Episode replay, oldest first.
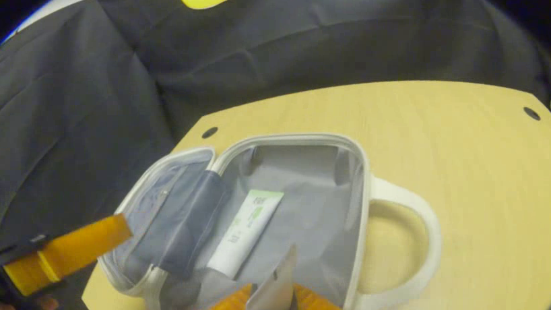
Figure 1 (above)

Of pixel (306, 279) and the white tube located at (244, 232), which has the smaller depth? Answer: Pixel (306, 279)
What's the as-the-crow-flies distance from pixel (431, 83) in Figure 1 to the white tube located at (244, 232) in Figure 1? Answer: 23.9 inches
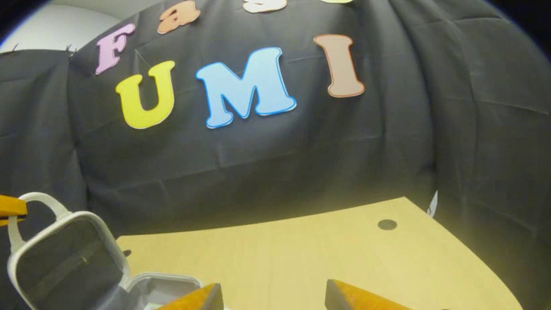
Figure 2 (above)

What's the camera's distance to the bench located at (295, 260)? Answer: 18.4 inches
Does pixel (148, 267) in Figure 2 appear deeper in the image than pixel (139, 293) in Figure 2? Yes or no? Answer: Yes
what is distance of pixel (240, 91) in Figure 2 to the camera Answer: 32.3 inches
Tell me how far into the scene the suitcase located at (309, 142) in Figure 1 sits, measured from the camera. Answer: 11.5 inches
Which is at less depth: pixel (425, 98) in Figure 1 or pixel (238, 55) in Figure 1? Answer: Pixel (425, 98) in Figure 1
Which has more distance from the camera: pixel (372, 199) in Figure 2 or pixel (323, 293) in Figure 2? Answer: Pixel (372, 199) in Figure 2
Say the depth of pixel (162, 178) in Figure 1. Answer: 17.4 inches
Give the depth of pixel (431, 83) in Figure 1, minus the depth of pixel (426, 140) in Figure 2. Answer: -12.0 inches
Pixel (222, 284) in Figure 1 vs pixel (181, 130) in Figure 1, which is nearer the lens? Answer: Pixel (222, 284) in Figure 1
